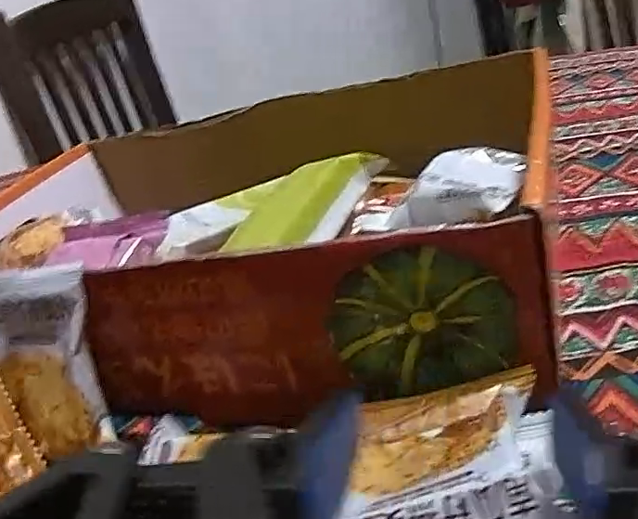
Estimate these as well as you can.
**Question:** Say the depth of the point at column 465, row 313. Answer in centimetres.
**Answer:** 19.5

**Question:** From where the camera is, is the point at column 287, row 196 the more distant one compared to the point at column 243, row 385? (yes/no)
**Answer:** yes

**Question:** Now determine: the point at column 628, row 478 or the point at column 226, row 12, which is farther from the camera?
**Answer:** point at column 226, row 12

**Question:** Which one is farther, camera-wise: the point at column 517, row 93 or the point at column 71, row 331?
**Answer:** point at column 517, row 93

